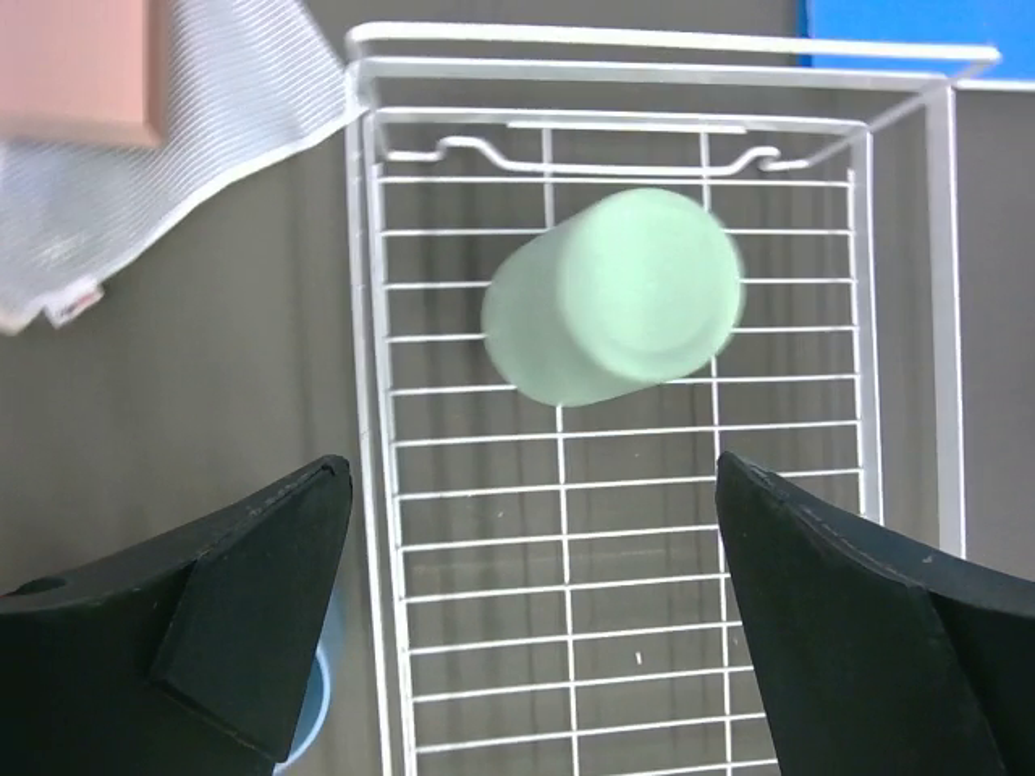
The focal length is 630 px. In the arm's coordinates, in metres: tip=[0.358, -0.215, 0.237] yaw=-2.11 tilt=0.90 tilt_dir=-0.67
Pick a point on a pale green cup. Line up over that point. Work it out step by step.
Pale green cup: pixel (623, 298)
Where the gripper would land: (475, 430)
Error right in the picture ~ 0.033 m
Error up in the picture ~ 0.048 m
Picture right, in the arm's axes = (cos(yaw), sin(yaw)) = (cos(-2.11), sin(-2.11)) = (-0.513, -0.858)
Picture up, in the arm's axes = (-sin(yaw), cos(yaw)) = (0.858, -0.513)
Move = error right * picture right + error up * picture up = 0.033 * (-0.513, -0.858) + 0.048 * (0.858, -0.513) = (0.024, -0.053) m
New position = tip + move = (0.358, -0.215) + (0.024, -0.053) = (0.382, -0.268) m
Distance to move = sqrt(0.024**2 + (-0.053)**2) = 0.058 m
Lined up already (within 0.02 m)? 0.058 >= 0.02, so no
